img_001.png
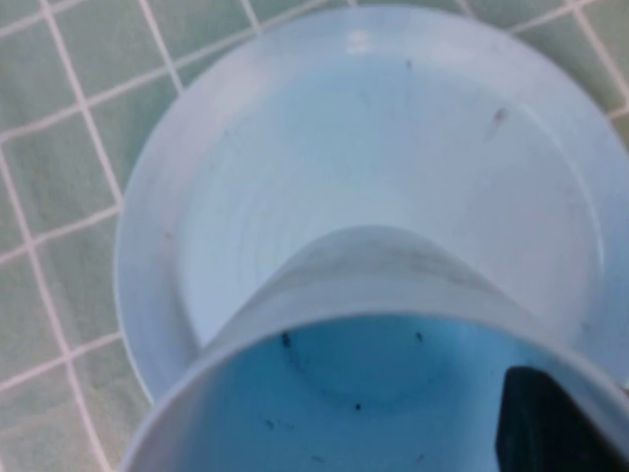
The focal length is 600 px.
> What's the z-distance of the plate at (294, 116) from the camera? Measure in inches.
9.6 inches
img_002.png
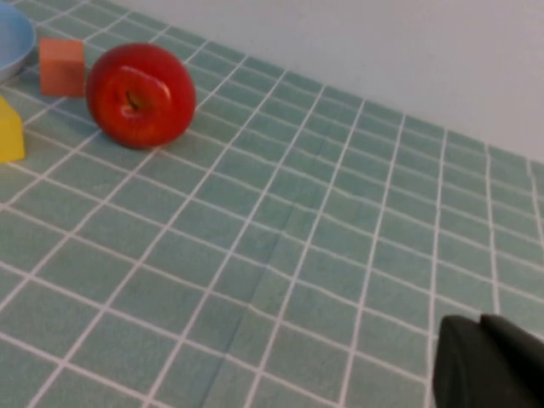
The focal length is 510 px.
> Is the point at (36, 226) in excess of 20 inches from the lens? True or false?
False
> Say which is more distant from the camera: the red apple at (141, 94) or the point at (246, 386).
The red apple at (141, 94)
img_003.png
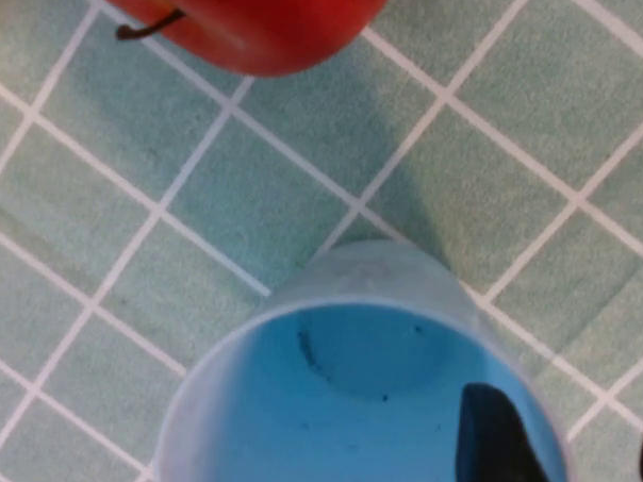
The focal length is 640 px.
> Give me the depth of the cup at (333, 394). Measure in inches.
8.6 inches
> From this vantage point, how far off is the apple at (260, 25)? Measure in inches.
5.7 inches
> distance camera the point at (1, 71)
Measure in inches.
8.5 inches
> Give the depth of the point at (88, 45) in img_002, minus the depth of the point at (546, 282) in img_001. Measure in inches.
12.6 inches
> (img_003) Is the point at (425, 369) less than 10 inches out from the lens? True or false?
True
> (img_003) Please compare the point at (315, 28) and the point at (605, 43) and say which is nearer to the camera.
The point at (315, 28)
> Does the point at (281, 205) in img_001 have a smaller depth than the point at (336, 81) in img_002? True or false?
True
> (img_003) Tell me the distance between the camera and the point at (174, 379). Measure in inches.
9.2 inches
